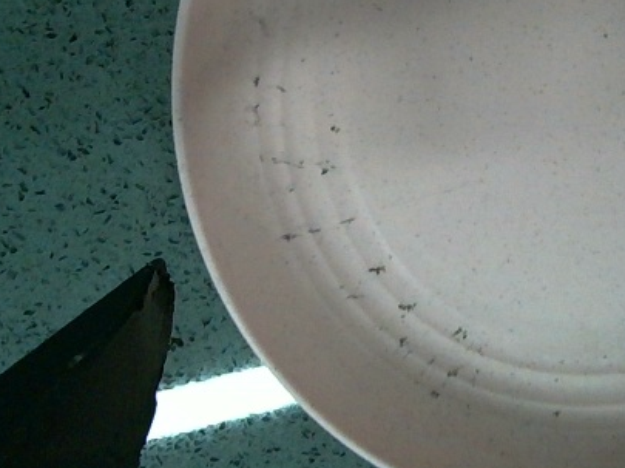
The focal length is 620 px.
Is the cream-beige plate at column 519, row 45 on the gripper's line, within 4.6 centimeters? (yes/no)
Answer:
Yes.
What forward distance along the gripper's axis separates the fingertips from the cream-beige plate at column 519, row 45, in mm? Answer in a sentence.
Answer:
To be level with the cream-beige plate at column 519, row 45, the gripper must still advance 79 millimeters.
